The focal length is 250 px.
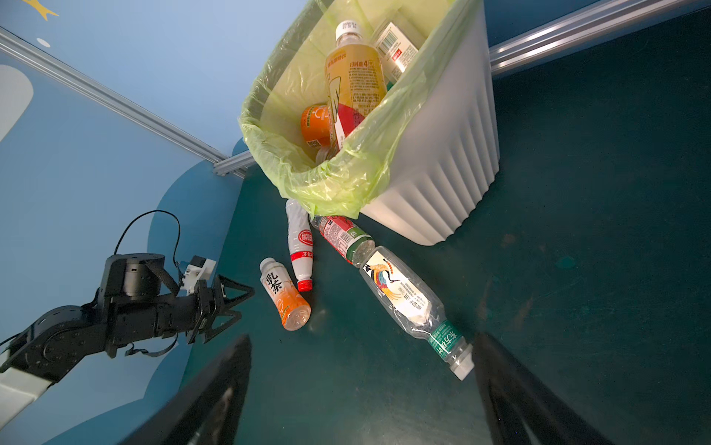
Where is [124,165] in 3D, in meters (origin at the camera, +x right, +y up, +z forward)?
(-0.653, 0.099, 0.695)

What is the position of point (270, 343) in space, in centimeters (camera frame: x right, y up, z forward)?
(-19.7, -29.4, 56.2)

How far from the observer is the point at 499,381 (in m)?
0.08

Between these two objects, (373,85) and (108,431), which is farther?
(108,431)

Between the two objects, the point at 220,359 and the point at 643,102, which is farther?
the point at 643,102

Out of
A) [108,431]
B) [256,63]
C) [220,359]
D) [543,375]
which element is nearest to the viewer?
[220,359]

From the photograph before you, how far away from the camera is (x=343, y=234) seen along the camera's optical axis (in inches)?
18.56

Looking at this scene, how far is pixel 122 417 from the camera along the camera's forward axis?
639 millimetres

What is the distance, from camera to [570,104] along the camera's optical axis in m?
0.38

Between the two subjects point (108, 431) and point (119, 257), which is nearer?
point (119, 257)

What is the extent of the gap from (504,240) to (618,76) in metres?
0.27

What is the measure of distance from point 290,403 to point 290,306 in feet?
0.55

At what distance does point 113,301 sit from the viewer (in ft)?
1.15

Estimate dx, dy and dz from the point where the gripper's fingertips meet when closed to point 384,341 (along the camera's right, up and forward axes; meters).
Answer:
(0.045, -0.165, 0.323)

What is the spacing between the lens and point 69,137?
616 mm

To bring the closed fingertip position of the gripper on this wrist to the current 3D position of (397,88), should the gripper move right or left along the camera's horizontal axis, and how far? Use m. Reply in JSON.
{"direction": "right", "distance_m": 0.028}

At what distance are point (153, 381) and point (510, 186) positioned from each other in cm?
98.9

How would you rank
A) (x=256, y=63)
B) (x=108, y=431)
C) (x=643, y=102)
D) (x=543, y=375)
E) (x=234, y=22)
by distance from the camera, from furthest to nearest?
(x=108, y=431) → (x=256, y=63) → (x=234, y=22) → (x=643, y=102) → (x=543, y=375)

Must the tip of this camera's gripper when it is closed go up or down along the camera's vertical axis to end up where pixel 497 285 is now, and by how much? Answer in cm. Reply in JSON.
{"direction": "down", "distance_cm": 5.9}

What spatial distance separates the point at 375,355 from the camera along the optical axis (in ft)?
1.37

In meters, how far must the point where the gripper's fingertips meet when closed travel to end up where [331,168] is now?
0.12

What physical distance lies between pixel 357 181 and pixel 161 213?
0.82 metres

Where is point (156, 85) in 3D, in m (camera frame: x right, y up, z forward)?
(-0.510, 0.278, 0.628)

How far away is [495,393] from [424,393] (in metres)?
0.34

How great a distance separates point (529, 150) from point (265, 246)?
25.38 inches

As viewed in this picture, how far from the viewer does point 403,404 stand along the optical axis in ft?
1.21

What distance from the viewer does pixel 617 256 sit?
0.970 ft
